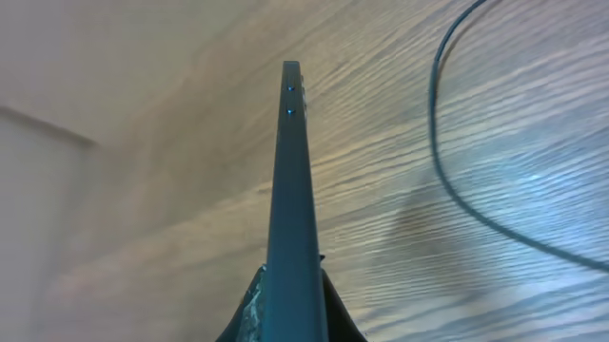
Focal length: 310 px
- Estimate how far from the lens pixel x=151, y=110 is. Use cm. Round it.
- Maybe 72 cm.
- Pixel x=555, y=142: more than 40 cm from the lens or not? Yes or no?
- no
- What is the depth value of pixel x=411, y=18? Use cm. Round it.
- Pixel x=411, y=18 sits about 35 cm away.
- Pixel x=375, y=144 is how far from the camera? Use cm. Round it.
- Approximately 32 cm.
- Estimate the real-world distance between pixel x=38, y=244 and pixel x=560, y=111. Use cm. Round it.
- My estimate is 103 cm.
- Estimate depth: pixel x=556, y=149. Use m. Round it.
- Estimated at 0.22 m.
